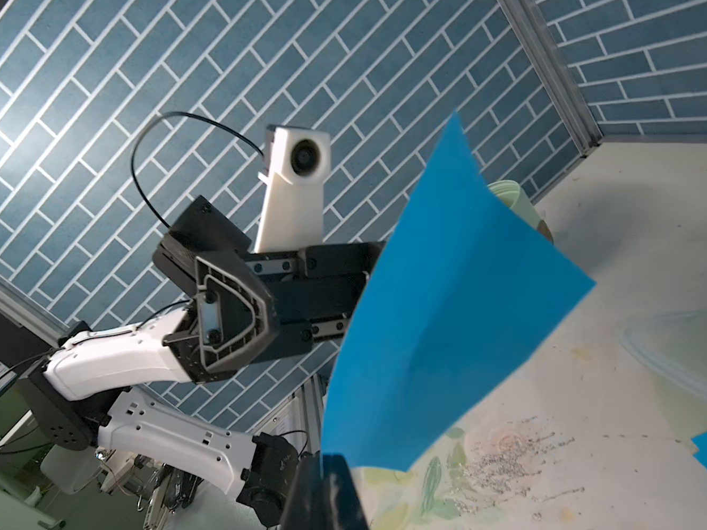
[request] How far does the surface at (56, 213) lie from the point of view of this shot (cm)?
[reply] Roughly 58.6 cm
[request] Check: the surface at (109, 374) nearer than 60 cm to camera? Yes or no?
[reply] Yes
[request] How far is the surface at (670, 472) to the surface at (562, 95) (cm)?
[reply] Roughly 62.0 cm
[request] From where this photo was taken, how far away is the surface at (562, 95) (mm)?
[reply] Roughly 731 mm
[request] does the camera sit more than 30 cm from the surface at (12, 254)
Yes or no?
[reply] Yes
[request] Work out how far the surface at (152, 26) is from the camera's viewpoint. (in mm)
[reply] Roughly 542 mm
